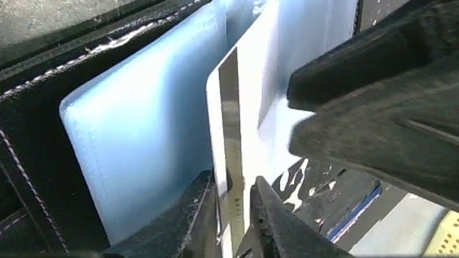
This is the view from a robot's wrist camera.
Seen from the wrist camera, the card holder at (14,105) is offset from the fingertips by 5 cm to the left.
